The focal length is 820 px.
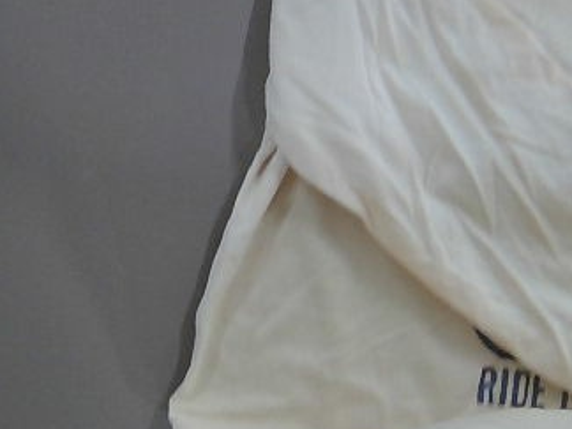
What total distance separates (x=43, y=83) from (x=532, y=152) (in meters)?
0.217

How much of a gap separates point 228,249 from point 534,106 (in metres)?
0.152

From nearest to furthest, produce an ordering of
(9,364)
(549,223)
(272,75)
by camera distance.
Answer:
(9,364) < (272,75) < (549,223)

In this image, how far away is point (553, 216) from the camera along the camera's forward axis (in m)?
0.384

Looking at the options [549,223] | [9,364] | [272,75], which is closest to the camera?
[9,364]

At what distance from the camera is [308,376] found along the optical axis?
1.165 ft

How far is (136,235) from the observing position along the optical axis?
341 mm

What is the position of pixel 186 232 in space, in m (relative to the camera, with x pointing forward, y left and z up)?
(0.346, 0.042, -0.007)

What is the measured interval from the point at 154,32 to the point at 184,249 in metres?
0.094

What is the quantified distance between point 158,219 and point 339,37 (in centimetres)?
11.3

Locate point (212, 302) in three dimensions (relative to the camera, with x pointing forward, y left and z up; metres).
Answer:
(0.347, 0.031, -0.037)

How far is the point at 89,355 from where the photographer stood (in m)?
0.335

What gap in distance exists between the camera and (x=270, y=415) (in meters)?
0.351

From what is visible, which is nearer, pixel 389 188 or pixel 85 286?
pixel 85 286

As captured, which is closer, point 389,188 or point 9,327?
point 9,327

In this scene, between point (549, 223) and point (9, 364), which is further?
point (549, 223)

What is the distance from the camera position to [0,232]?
32.8 cm

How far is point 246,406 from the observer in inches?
13.72

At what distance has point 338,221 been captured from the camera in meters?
0.360

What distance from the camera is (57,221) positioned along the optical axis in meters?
0.334

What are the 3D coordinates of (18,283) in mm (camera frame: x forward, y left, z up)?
(329, 108, -28)

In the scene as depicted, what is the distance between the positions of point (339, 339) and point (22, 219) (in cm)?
14.3
